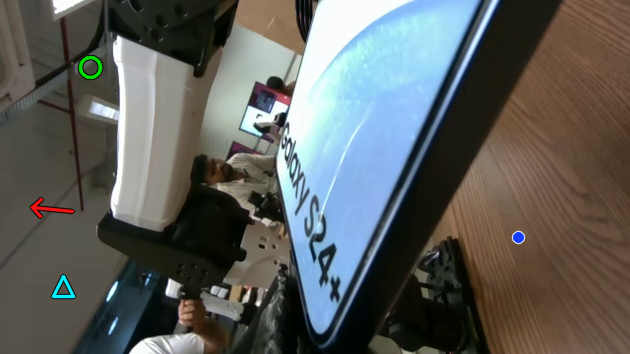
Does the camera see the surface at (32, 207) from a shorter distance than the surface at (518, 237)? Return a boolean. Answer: False
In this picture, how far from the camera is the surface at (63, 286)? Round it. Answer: Approx. 12 ft.
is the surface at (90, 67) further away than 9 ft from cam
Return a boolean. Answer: True
